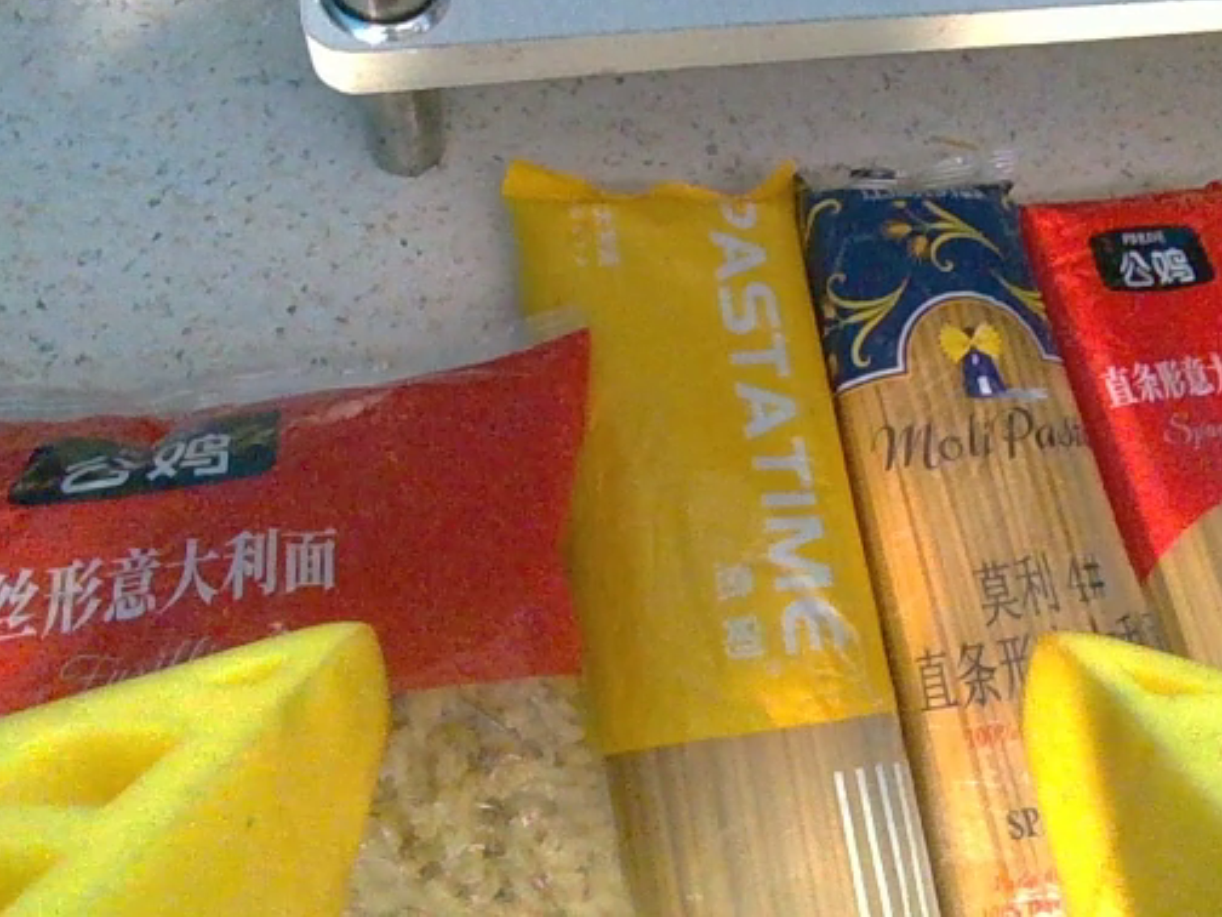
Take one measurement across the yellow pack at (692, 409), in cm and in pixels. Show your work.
Actual size: about 14.5 cm
Edges: (655, 187), (747, 732)
Size in the image = sqrt((747 - 655)^2 + (732 - 187)^2) = 553 px
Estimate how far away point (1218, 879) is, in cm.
6.0
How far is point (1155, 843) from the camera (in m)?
0.068
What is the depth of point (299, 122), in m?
0.286
